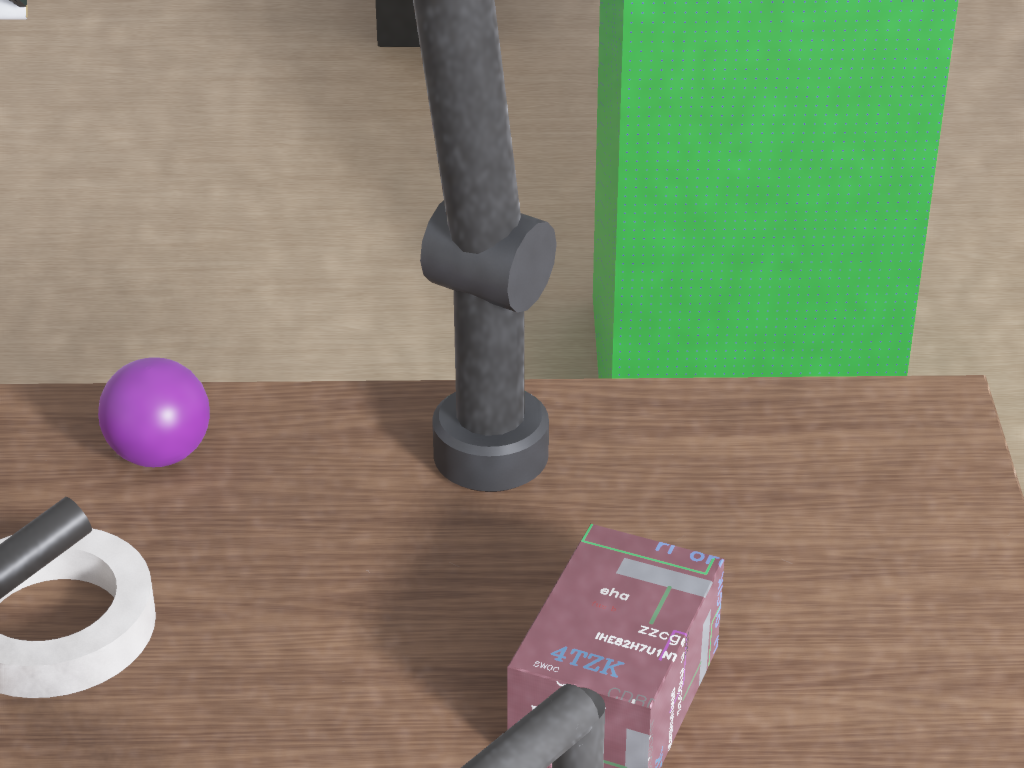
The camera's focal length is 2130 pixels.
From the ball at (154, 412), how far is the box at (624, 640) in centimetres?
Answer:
34
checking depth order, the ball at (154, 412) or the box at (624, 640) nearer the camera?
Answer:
box
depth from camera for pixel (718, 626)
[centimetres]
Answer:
116
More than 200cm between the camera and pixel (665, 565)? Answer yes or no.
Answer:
No
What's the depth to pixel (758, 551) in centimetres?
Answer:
124
